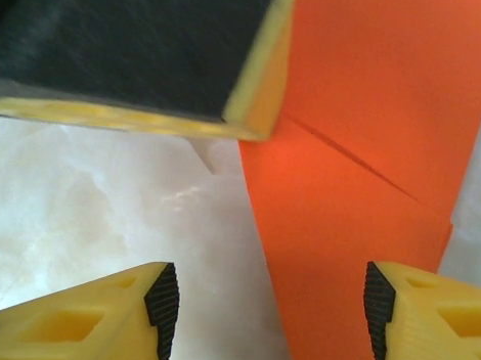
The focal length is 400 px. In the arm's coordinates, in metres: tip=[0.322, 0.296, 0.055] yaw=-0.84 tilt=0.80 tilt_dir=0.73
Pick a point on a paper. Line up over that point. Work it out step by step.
Paper: pixel (383, 54)
Going straight down, the gripper lands at: (271, 280)
Gap right in the image ≈ 0.044 m
Gap up in the image ≈ 0.084 m
Image right, in the arm's axes = (cos(yaw), sin(yaw)) = (cos(-0.84), sin(-0.84)) = (0.667, -0.745)
Image up, in the arm's axes = (-sin(yaw), cos(yaw)) = (0.745, 0.667)
Move = gap right · image right + gap up · image up = 0.044 · (0.667, -0.745) + 0.084 · (0.745, 0.667) = (0.092, 0.023) m
Goal = tip + move = (0.322, 0.296) + (0.092, 0.023) = (0.414, 0.319) m
Length of the move = √(0.092² + 0.023²) = 0.095 m
Lined up already (within 0.02 m)? 0.095 ≥ 0.02, so no
